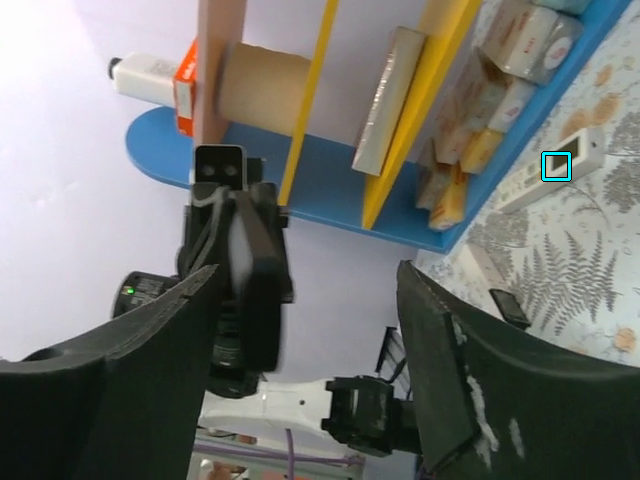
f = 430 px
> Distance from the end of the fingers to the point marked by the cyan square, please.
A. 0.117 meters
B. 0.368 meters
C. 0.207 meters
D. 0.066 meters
B.
